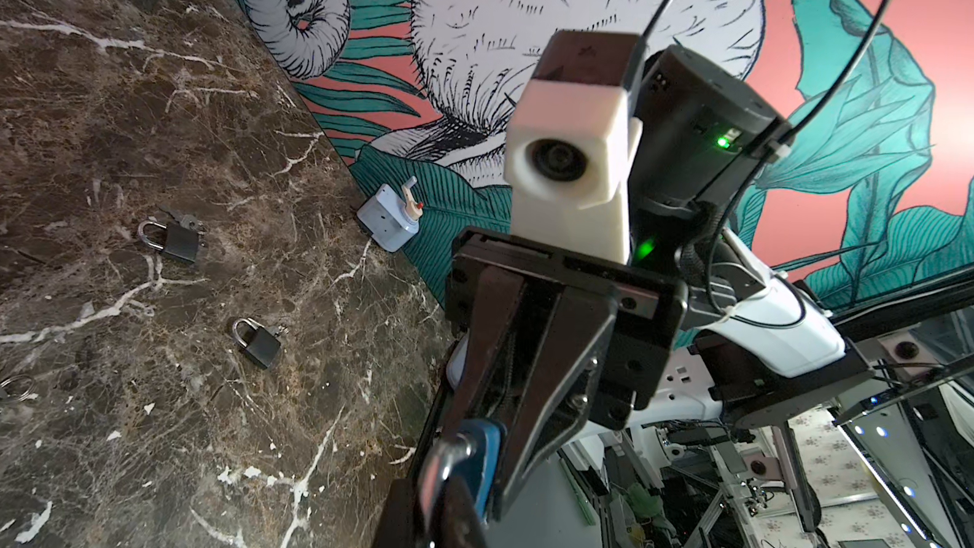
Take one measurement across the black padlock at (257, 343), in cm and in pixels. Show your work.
True size: about 5.1 cm
Endpoints: (232, 323), (275, 357)
Apparent size = sqrt((275 - 232)^2 + (357 - 323)^2) = 55 px
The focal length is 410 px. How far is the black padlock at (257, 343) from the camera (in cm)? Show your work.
Depth = focal length * true size / apparent size = 410 * 5.1 / 55 = 38.0 cm
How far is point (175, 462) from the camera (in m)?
0.32
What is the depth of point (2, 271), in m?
0.28
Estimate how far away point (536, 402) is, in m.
0.14
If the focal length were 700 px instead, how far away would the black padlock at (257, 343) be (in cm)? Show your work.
Depth = focal length * true size / apparent size = 700 * 5.1 / 55 = 64.9 cm
